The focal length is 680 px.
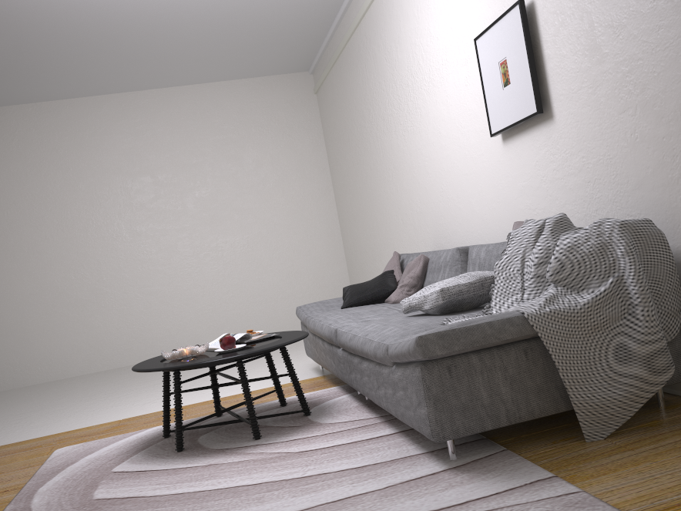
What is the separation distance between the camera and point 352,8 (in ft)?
21.3

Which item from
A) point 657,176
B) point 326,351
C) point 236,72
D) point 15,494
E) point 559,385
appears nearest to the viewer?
point 559,385

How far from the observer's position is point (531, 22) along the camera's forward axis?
345 centimetres

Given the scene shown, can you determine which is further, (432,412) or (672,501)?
(432,412)

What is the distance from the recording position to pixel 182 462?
10.3ft

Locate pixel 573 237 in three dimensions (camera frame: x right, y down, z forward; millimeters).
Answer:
(921, -73, 2681)

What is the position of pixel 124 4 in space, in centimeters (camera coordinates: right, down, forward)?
(-180, -209, 577)

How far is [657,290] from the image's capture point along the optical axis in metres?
2.58

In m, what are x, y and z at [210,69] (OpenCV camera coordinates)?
(-1.50, -2.14, 7.95)

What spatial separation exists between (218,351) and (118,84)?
17.6 feet

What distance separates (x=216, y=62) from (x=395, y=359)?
232 inches

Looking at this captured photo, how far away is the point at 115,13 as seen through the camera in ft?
19.4

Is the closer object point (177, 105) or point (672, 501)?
point (672, 501)

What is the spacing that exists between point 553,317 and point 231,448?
166cm

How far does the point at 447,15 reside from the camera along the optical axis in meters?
4.43

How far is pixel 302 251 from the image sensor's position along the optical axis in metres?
8.60

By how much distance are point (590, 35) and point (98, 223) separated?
256 inches

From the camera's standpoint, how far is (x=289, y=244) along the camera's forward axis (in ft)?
28.1

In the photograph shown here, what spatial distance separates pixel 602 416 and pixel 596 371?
0.16m

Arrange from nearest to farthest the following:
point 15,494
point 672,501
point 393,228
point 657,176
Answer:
point 672,501 → point 657,176 → point 15,494 → point 393,228

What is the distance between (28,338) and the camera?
7.93 meters

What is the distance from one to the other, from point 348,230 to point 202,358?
497 centimetres

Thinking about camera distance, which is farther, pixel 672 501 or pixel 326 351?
pixel 326 351
